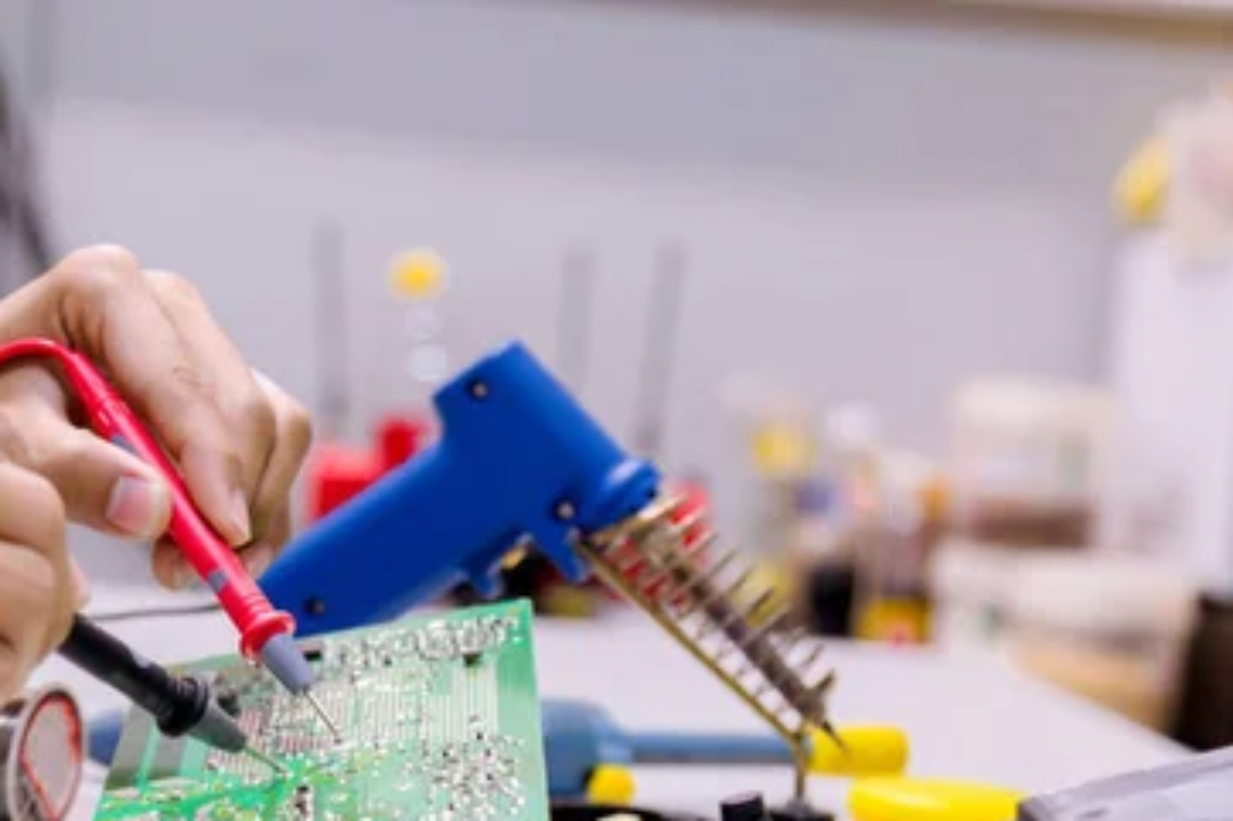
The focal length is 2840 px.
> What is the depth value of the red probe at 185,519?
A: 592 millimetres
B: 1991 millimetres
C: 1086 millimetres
A
